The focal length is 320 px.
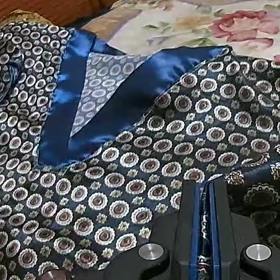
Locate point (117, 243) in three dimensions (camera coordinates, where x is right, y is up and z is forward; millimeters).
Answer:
(-17, -71, 211)

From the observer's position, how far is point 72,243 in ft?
0.71

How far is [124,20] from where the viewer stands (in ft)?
3.78

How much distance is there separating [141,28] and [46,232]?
1.01 meters

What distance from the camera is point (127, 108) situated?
30.8cm

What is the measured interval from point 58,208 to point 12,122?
14.0cm

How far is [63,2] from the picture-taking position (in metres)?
1.20

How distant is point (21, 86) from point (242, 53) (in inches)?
27.93

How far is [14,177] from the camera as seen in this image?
0.28 meters

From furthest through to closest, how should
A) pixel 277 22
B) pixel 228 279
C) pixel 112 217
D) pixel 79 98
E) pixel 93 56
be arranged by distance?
pixel 277 22 → pixel 93 56 → pixel 79 98 → pixel 112 217 → pixel 228 279

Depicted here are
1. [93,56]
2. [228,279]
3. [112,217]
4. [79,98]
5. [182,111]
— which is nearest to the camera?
[228,279]

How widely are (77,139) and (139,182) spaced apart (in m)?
0.09

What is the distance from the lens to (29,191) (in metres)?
0.27

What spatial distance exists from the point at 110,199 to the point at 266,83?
168mm

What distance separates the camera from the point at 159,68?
1.027 feet

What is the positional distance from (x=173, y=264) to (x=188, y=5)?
1302 mm

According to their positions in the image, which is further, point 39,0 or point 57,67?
point 39,0

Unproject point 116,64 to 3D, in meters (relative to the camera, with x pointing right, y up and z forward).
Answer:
(-0.030, 0.091, 0.380)

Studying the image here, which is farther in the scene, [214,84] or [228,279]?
[214,84]

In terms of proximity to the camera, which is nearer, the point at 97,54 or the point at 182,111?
the point at 182,111

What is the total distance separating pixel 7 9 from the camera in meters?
0.99

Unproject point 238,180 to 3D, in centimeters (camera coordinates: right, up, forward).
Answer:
(4.4, -1.9, 13.8)

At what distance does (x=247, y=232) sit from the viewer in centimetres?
8.8
